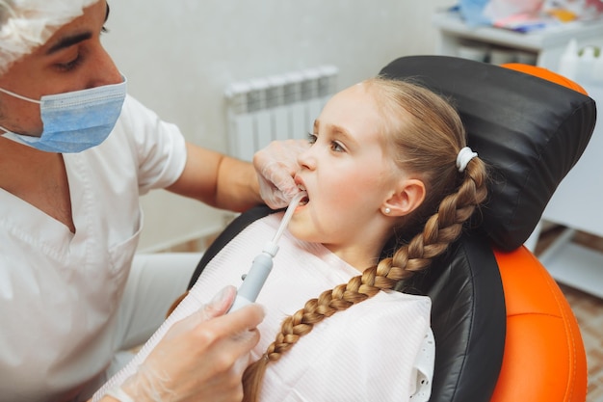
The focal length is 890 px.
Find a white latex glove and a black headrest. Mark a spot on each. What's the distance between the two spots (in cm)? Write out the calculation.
White latex glove: pixel (278, 171), depth ≈ 129.3 cm
Black headrest: pixel (510, 133), depth ≈ 120.5 cm
Offset in the image plane ≈ 31.9 cm
Depth offset = 129.3 - 120.5 = 8.8 cm
Straight-line distance = √(offset in the image plane² + depth offset²) = √(31.9² + 8.8²) = 33.1 cm
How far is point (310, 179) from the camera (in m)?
1.235
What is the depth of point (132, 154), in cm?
137.4
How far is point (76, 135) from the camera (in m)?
1.168
